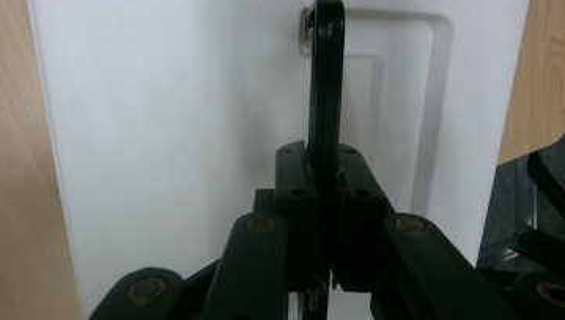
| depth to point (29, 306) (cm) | 28 |
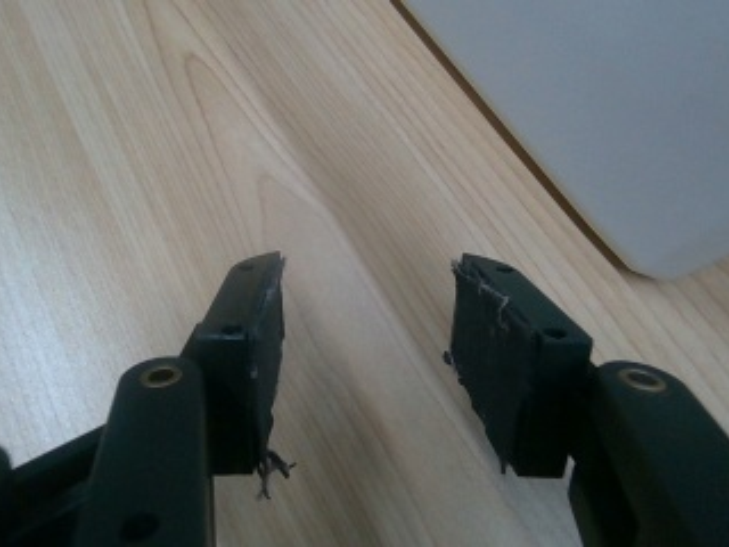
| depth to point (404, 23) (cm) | 20 |
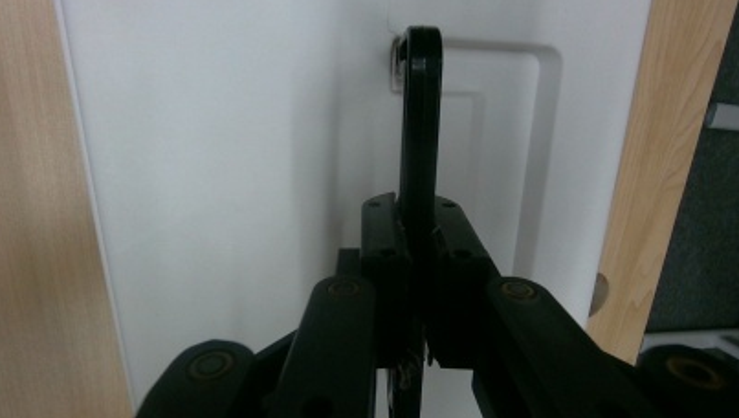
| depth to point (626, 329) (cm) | 41 |
